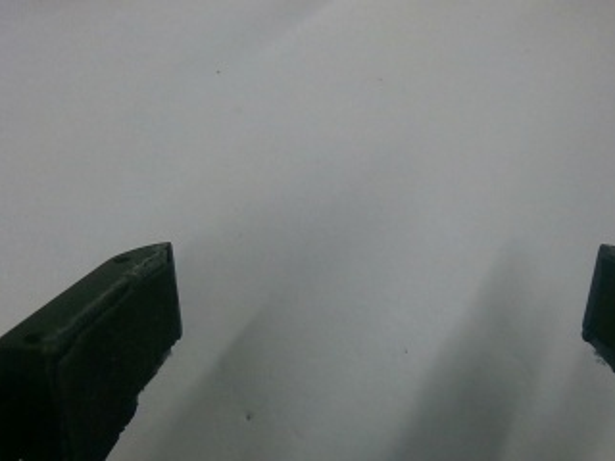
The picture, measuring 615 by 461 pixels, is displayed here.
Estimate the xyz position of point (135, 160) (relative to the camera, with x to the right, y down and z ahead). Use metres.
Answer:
(-0.061, -0.025, 0.154)

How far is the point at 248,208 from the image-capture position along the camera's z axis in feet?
0.47

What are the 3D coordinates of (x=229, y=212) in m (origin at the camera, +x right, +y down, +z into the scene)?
(-0.025, -0.006, 0.142)

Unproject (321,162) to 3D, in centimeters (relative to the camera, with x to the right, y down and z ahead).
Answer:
(0.6, -2.5, 15.2)

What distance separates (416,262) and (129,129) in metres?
0.12

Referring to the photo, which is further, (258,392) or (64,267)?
(64,267)

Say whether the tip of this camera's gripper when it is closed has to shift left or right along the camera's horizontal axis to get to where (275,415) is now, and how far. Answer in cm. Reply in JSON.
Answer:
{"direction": "left", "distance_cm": 2.8}

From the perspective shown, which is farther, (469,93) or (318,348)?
(469,93)

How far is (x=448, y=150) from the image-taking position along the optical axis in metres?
0.15

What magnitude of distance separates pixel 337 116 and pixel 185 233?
0.07 meters

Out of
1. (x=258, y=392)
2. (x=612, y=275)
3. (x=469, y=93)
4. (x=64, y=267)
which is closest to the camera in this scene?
(x=612, y=275)

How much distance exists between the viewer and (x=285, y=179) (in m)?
0.15

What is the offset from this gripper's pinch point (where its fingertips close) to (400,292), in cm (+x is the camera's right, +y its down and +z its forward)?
(0.9, 1.1, 1.3)

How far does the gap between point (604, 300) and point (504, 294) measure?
0.04 meters

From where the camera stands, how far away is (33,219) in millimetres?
141

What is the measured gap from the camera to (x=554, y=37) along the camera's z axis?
190mm

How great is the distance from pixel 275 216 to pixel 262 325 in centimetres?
3.8

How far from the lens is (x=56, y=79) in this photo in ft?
0.58

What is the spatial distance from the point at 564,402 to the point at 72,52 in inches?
8.75

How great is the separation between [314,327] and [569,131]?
12.9 centimetres

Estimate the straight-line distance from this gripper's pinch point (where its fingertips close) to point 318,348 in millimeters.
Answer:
31

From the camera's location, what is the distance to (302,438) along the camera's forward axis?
10.6 centimetres

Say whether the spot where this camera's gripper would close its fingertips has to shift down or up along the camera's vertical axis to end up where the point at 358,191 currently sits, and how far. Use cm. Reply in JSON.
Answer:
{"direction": "up", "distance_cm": 2.1}

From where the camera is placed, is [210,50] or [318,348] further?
[210,50]

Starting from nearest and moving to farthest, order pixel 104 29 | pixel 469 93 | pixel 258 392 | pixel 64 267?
pixel 258 392 → pixel 64 267 → pixel 469 93 → pixel 104 29

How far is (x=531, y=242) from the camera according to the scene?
133mm

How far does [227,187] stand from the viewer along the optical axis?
0.15 metres
